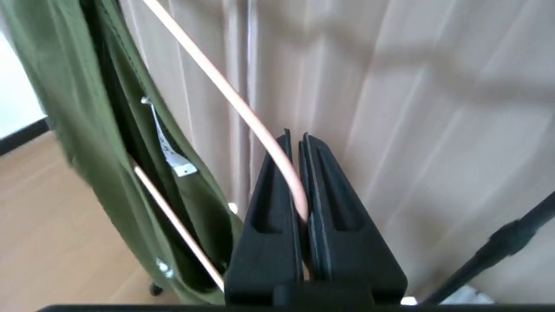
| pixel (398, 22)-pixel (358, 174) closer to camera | pixel (398, 22) |
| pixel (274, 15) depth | 21.5 inches |
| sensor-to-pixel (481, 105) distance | 19.2 inches |
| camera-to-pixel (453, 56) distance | 17.9 inches |
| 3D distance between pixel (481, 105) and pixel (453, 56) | 4.1 inches |
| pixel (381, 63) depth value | 20.3 inches |
